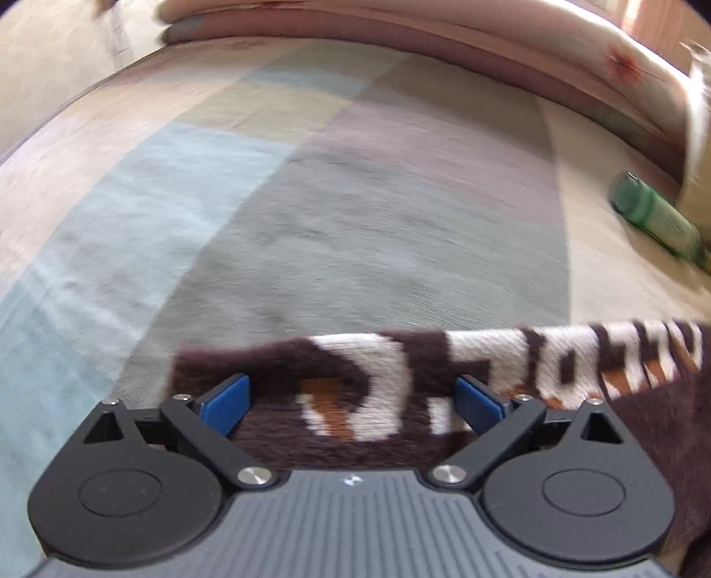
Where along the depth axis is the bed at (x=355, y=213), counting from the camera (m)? That's 0.211 m.
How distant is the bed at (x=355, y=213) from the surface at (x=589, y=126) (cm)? Just about 47.4 cm.
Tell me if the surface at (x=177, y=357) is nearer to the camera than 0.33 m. Yes
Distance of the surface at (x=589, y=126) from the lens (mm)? It's 384 mm away.
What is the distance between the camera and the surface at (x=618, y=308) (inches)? Roughly 7.2 in.
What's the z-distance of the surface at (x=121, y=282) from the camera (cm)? That's 17.2 cm.
